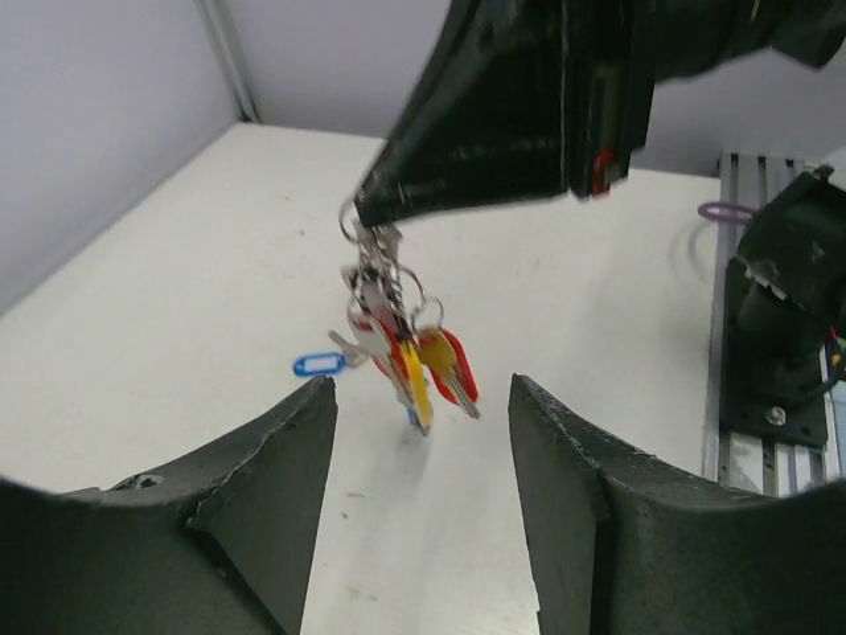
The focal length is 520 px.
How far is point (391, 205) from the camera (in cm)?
19.8
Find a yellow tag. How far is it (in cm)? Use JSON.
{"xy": [410, 353], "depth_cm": 21.8}
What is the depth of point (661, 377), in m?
0.43
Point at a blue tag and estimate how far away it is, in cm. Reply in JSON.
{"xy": [312, 364], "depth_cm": 47.1}
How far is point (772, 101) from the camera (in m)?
0.57
